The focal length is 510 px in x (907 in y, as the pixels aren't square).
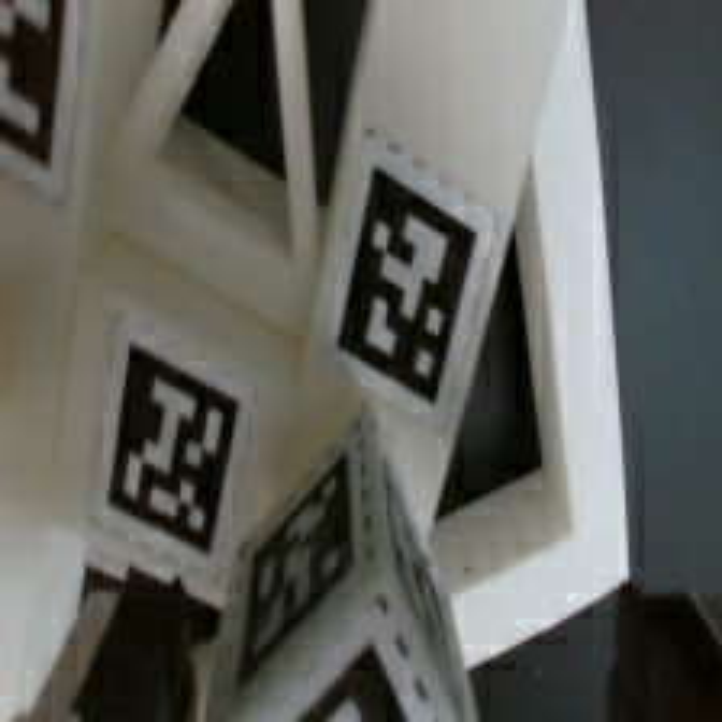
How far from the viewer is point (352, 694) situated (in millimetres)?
65

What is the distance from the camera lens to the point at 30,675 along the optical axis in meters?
0.10

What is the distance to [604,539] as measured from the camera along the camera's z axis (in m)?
0.19

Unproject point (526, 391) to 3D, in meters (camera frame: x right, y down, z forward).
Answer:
(0.065, 0.008, 0.207)

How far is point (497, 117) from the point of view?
86mm

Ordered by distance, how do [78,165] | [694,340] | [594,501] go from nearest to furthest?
[78,165] → [594,501] → [694,340]

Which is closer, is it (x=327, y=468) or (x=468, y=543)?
(x=327, y=468)

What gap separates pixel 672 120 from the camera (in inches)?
7.46

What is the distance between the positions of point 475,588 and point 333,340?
11.9cm

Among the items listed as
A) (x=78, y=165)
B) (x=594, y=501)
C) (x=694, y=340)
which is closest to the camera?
(x=78, y=165)

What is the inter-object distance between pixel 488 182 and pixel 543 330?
10.2cm

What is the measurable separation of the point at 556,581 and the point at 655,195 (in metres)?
0.09

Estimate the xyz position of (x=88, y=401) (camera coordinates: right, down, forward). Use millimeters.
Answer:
(-49, 5, 91)

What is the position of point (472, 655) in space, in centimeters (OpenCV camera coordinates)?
(4.0, 6.4, 19.4)

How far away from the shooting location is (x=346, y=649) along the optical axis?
64 millimetres

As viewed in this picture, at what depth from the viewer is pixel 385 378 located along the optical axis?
0.307 feet

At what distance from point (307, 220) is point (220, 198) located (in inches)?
0.64

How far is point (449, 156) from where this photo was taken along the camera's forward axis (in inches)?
3.42

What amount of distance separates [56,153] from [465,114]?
0.07m

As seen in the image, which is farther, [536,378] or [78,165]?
[536,378]

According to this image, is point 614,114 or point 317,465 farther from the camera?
point 614,114

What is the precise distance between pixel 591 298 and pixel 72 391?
0.491 feet

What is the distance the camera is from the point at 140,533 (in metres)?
0.10
